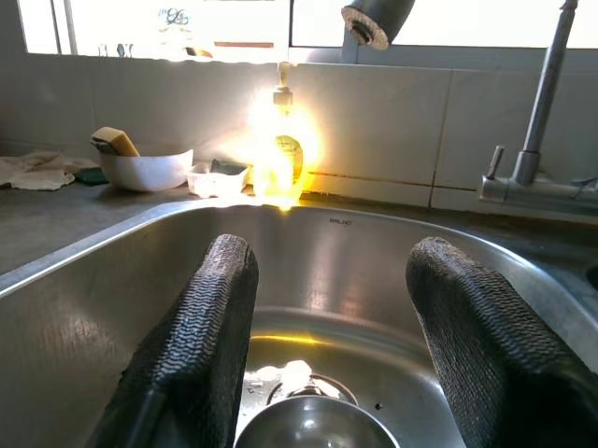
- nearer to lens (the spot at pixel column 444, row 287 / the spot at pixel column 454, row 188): The spot at pixel column 444, row 287
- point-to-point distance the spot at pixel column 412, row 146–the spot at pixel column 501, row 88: 5 inches
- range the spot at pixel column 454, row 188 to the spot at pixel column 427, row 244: 18 inches
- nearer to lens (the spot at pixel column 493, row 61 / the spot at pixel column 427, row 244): The spot at pixel column 427, row 244
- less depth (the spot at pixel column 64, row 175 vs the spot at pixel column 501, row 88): The spot at pixel column 501, row 88
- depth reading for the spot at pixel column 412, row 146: 21 inches
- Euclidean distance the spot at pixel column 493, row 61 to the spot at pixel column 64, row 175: 26 inches
